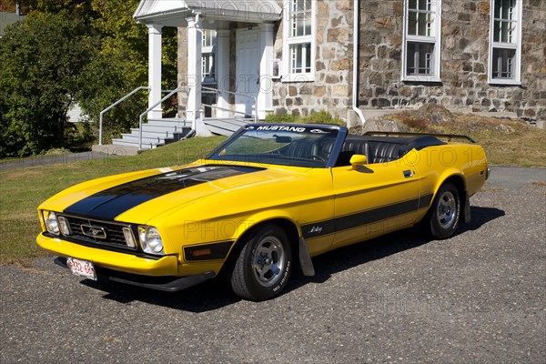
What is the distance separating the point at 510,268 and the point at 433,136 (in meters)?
2.57

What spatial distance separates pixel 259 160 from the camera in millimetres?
7105

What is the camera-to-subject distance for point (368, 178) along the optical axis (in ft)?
23.0

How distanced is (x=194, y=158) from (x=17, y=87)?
9.48 meters

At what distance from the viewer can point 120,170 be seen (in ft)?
48.0

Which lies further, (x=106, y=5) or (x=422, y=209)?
(x=106, y=5)

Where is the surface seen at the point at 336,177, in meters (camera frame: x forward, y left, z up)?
(6.69, -0.56, 0.04)

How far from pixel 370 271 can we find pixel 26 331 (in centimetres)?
308

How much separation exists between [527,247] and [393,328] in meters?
3.16

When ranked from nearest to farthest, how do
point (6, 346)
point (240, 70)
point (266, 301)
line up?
point (6, 346) → point (266, 301) → point (240, 70)

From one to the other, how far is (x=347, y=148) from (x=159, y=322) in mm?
3364

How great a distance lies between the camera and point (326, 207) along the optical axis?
6.50 meters

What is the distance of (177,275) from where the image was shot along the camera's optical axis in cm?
548

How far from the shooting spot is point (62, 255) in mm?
5941

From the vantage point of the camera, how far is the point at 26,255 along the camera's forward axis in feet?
25.5

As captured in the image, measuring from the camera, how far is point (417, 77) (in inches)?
749

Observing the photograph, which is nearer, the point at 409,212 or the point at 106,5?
the point at 409,212

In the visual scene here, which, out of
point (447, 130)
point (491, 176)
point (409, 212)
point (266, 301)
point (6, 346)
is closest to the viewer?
point (6, 346)

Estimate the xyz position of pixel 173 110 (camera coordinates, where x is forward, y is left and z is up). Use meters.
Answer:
(29.73, 3.94, 2.82)

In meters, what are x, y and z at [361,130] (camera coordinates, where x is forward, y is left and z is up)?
(17.38, -2.05, 1.19)

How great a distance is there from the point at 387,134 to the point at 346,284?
3.16 m

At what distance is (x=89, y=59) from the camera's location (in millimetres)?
23734

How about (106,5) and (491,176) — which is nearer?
(491,176)
